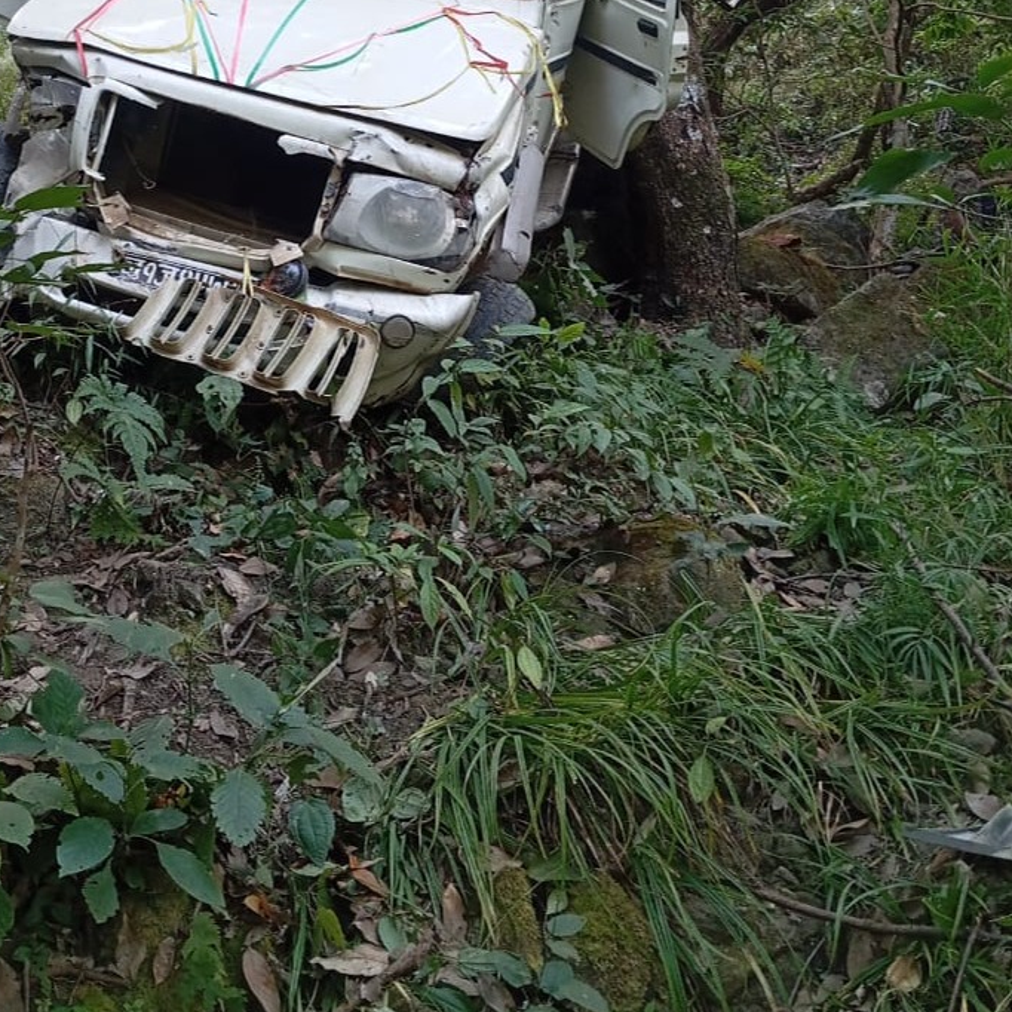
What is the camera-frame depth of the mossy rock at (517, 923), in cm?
257.8
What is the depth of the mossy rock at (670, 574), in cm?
341.8
